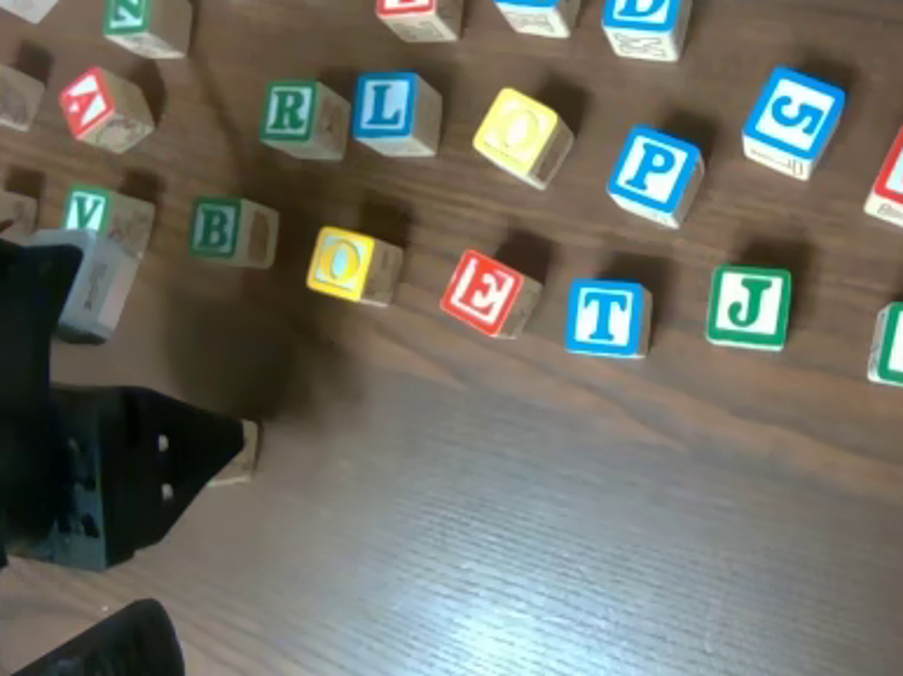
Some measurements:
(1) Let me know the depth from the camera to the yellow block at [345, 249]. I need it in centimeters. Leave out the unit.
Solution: 34.9
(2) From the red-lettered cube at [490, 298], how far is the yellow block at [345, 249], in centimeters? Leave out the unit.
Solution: 7.5
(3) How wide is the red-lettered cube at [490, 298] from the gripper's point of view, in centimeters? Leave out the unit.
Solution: 3.7
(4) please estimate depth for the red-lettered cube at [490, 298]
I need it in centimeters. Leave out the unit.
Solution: 32.8
